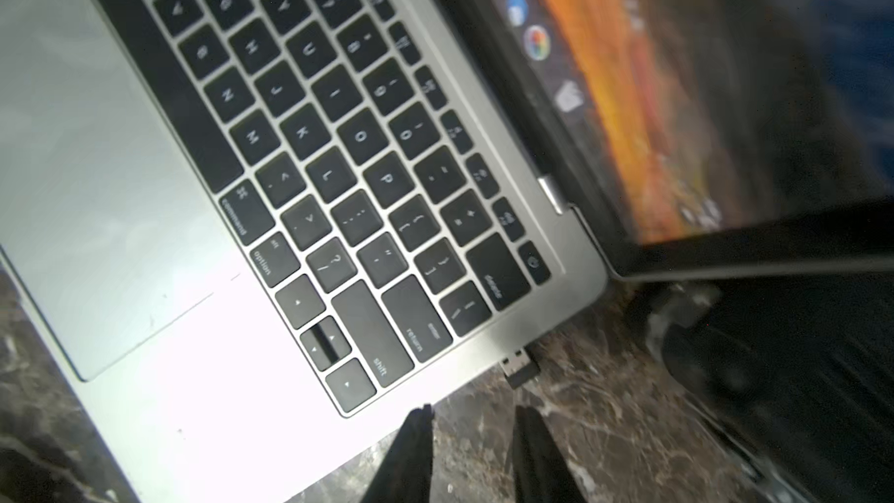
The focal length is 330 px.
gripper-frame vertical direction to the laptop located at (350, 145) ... Up.
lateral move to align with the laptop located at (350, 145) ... 4.9cm to the left.
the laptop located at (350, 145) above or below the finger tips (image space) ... Above.
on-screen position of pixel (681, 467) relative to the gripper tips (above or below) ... Below.
